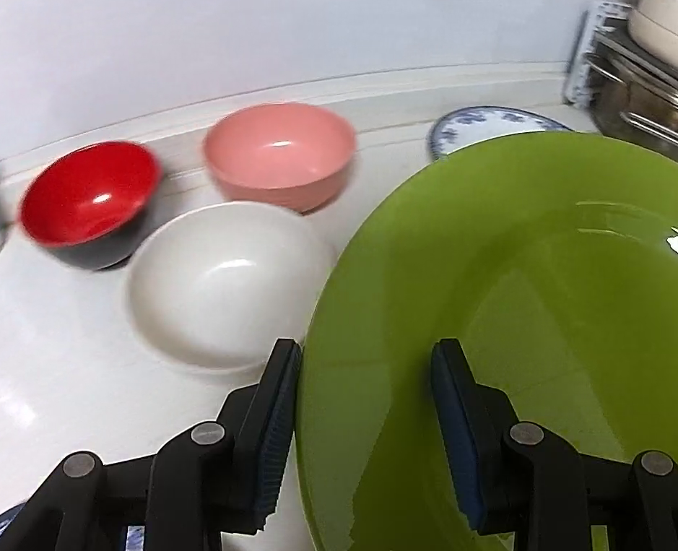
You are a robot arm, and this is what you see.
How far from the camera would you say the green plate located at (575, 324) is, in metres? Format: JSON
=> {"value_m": 0.140}
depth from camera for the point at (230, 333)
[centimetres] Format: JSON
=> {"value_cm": 28.6}
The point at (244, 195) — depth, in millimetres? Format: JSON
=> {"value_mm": 314}
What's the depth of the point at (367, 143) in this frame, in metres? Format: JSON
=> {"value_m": 0.435}
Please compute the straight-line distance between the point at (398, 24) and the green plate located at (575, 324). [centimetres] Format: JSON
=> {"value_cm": 35.8}
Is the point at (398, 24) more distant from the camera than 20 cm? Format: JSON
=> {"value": true}
